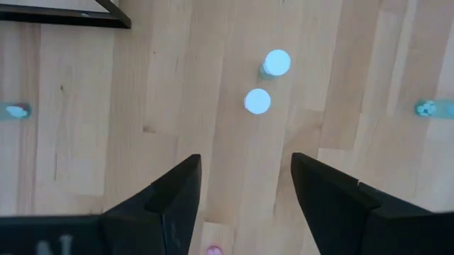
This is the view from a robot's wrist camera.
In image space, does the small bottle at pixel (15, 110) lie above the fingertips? Yes.
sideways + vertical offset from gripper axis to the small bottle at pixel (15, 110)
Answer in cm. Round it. Move the gripper 28 centimeters to the left and 3 centimeters down.
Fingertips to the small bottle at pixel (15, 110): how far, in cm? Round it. 34 centimeters away.
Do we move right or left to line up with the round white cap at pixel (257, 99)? Easy: right.
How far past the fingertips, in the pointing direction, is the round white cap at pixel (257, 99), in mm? 138 millimeters.
